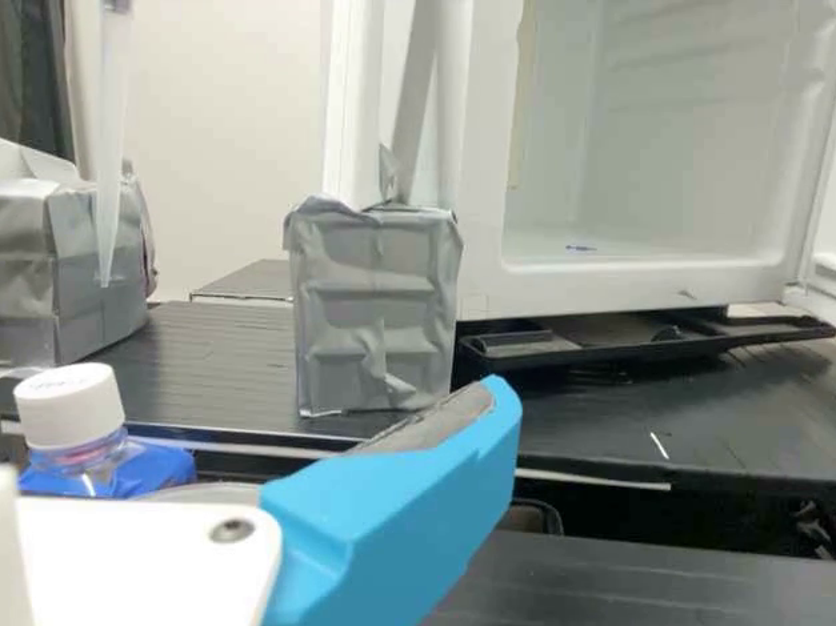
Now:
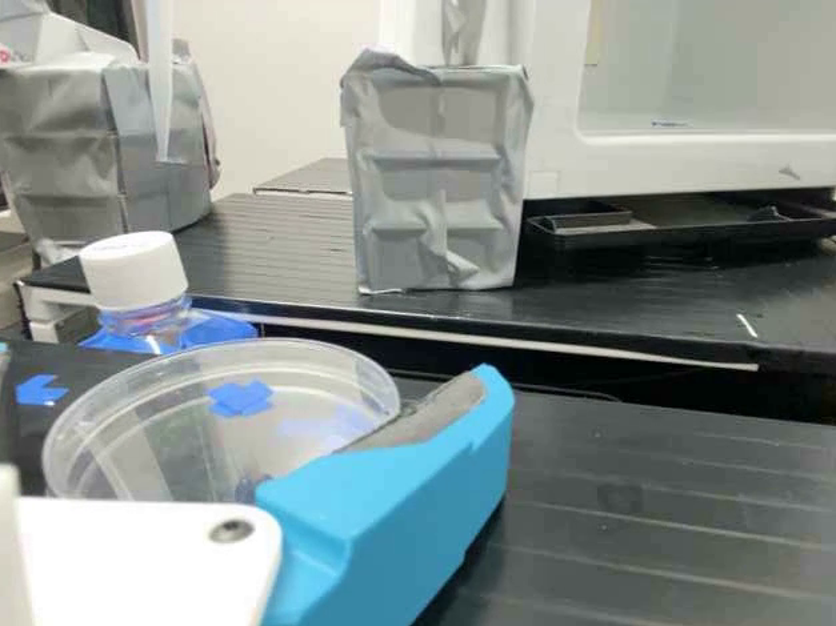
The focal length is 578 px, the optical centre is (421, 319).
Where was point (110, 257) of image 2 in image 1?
[46, 396]
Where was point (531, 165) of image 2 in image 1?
[462, 290]
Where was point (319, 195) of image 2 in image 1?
[257, 302]
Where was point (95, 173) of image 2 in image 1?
[29, 294]
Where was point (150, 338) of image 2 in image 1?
[82, 477]
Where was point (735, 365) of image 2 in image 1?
[649, 485]
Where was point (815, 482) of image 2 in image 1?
[722, 615]
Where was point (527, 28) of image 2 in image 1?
[454, 176]
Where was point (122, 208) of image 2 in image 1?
[55, 328]
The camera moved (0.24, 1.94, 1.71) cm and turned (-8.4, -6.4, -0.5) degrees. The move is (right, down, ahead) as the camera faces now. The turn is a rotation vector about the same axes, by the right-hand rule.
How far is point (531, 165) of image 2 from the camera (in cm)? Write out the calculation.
In image 1: (462, 290)
Lens distortion: small
With the camera's turn undone = (462, 290) rotated by (8.4, 6.4, 0.5) degrees = (530, 203)
Shift in y = 203 - 165 = 38 px
Pixels from centre = 203 - 319 = -116 px
Depth = (focal length · move down - pixels from centre · move ahead) / shift = (578 · 1.94 - (-116) · 1.71) / 38 = (1121.32 - (-198.36)) / 38 = 1319.68 / 38 = 34.7 cm
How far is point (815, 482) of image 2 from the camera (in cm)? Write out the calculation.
In image 1: (722, 615)
Lens distortion: small
With the camera's turn undone = (722, 615) rotated by (8.4, 6.4, 0.5) degrees = (784, 533)
Shift in y = 533 - 482 = 51 px
Pixels from centre = 533 - 319 = 214 px
Depth = (focal length · move down - pixels from centre · move ahead) / shift = (578 · 1.94 - 214 · 1.71) / 51 = (1121.32 - 365.94) / 51 = 755.38 / 51 = 14.8 cm
